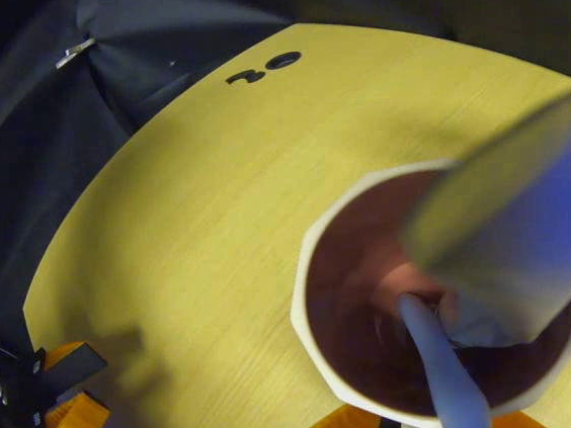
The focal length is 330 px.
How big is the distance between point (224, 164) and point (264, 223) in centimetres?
11.1

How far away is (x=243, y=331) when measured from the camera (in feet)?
0.74

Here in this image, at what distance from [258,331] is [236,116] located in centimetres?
28.9

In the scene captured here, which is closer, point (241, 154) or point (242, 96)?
point (241, 154)

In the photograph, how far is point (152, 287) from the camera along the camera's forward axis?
0.972 ft

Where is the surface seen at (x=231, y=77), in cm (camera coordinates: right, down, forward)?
(-10.9, -24.3, 48.8)

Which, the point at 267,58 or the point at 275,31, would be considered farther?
the point at 275,31

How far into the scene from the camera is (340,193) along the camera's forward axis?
10.02 inches

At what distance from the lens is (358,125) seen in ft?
0.96

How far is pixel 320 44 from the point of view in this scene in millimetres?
443

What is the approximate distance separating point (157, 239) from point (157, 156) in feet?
0.54

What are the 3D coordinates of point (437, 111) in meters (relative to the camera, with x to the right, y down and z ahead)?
(0.130, -0.111, 0.265)

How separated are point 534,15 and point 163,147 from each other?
472mm

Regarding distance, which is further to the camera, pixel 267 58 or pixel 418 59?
pixel 267 58

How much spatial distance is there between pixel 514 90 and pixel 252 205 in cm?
28.0

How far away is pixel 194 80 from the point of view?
743 millimetres

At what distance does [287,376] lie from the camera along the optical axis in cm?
19.3

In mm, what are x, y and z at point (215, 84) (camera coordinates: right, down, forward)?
(-136, -234, 497)

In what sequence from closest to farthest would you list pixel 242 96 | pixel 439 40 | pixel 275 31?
pixel 439 40
pixel 242 96
pixel 275 31

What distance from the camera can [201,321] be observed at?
0.813 feet

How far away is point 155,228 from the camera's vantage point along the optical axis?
13.43 inches

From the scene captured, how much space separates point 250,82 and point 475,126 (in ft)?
1.07

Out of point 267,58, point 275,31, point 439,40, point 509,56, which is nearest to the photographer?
point 509,56
